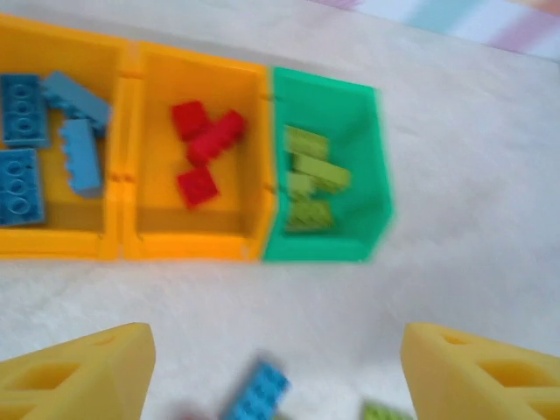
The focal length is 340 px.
(1) Is the left half of the image free of the blue brick at pixel column 24, row 107?
Solution: no
(2) If this photo were mirrored left to right, would the blue brick at pixel column 24, row 107 end up on the right half?
Solution: yes
